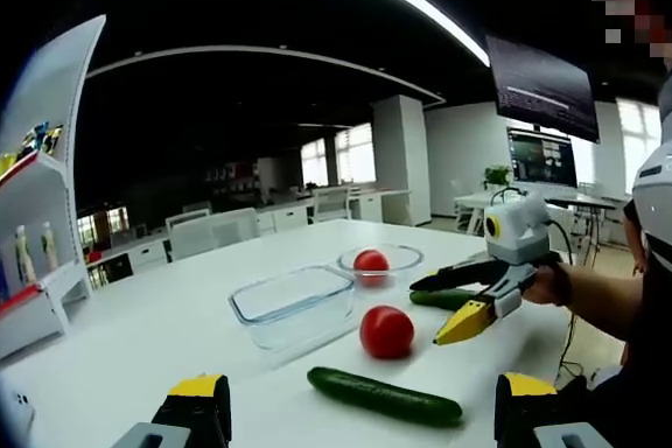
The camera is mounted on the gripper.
**What gripper opening do I need for the red tomato near (385, 331) in cm?**
Approximately 7 centimetres.

**Which is further into the scene, the red tomato near (385, 331) or the dark monitor near (541, 156)?**
The dark monitor.

